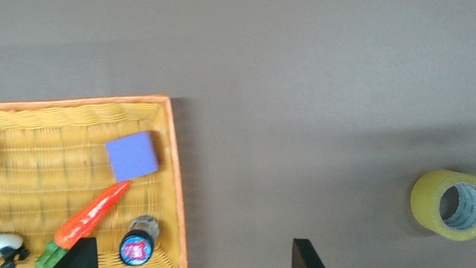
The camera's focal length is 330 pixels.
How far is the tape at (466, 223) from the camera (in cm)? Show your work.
Actual size ~ 11.0 cm
Edge pixels: (448, 170), (448, 238)
Apparent size = 238 - 170 = 68 px
Distance = focal length * actual size / apparent size = 330 * 11.0 / 68 = 53.4 cm
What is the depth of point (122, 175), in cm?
47.8
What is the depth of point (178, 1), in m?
0.539
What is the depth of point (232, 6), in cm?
54.5
